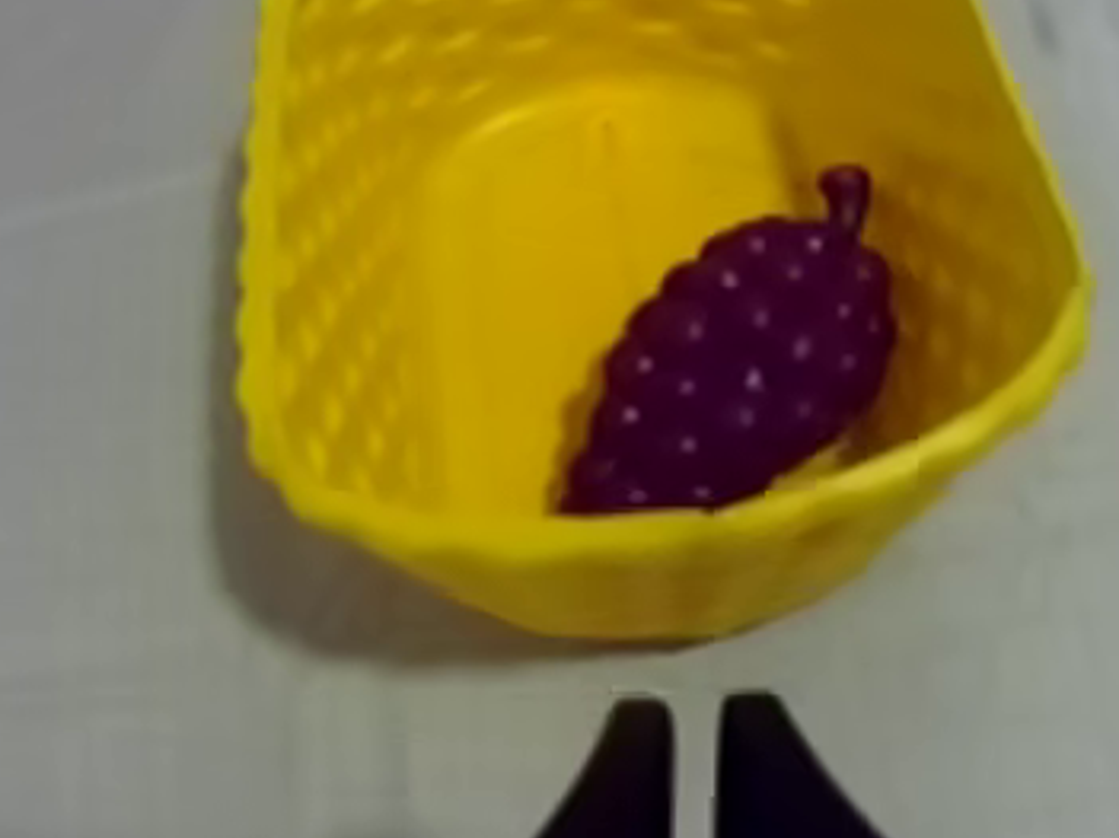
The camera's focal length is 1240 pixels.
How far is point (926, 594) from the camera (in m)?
0.351
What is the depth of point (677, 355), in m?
0.333
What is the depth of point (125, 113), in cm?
44.4
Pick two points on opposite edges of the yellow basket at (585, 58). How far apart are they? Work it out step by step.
Physical size ≈ 19.2 cm
Edge pixels: (240, 259), (1079, 259)
Size in the image = 1079 − 240 = 839 px
